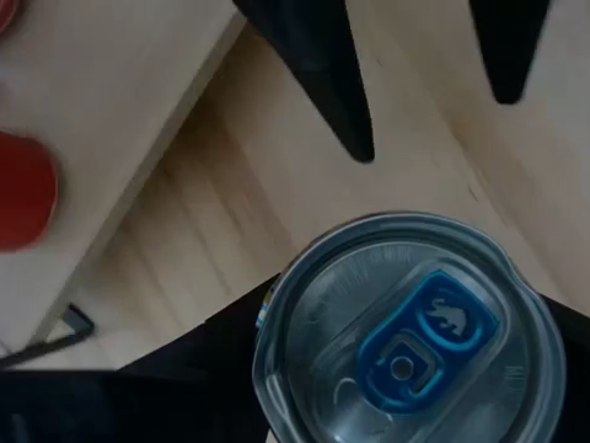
[INFO] estimated depth of the blue-topped can at (x=408, y=355): 2.5 inches
